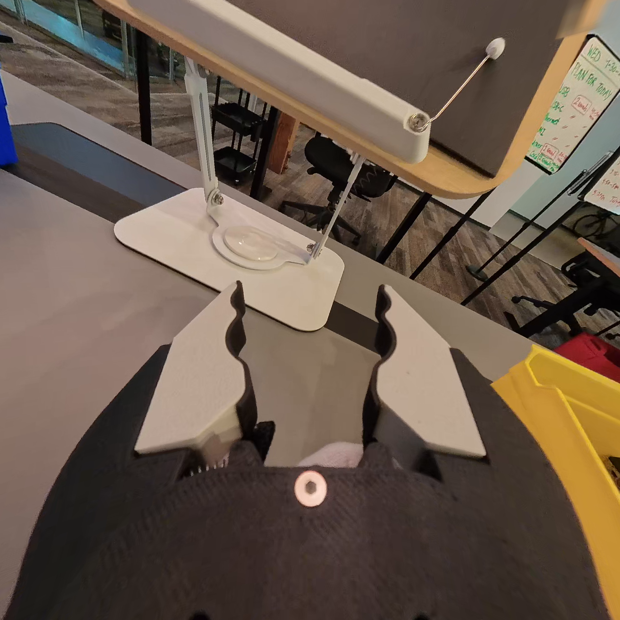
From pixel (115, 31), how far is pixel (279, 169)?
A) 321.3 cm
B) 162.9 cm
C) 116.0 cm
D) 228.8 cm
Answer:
A)
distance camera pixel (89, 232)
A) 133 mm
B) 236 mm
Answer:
B)
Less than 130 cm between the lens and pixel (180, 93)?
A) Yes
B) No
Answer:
B)
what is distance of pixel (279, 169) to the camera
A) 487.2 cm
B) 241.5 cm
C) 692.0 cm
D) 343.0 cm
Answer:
B)
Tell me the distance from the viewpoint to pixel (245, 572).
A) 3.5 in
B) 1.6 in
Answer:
B)
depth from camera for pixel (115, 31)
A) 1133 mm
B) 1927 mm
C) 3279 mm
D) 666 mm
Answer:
C)
